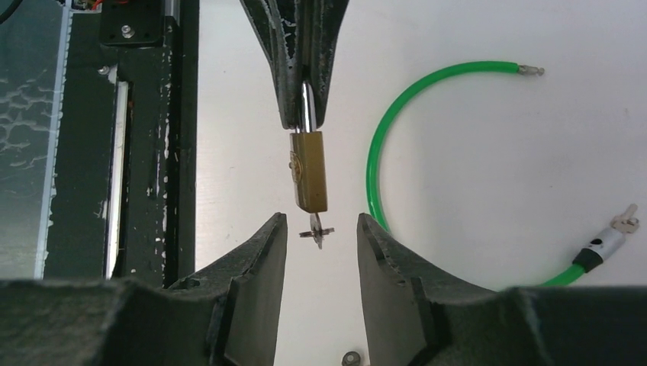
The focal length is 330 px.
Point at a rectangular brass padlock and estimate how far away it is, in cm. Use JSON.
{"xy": [306, 154], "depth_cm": 12.6}
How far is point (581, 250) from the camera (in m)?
0.357
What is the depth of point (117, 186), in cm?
35.2
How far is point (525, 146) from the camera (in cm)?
38.9
